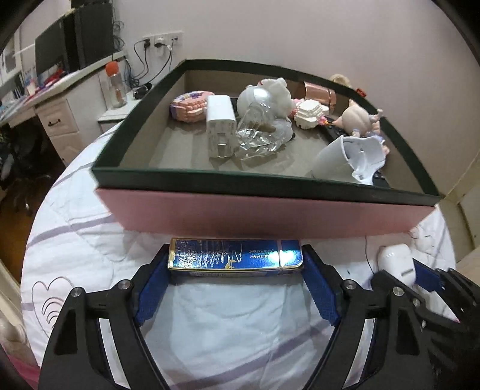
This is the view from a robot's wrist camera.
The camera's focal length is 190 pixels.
Input: If you stretched a string from the blue tin at [235, 255] straight to the bed quilt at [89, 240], how long would it be? Give it in inches.
Output: Approximately 4.3 inches.
Input: Width of the blue tin please. Give it in inches.
Output: Somewhere near 0.8 inches.
Input: Looking at this photo, what's the depth of the bed quilt? Give it in inches.
Output: Maybe 4.1 inches.
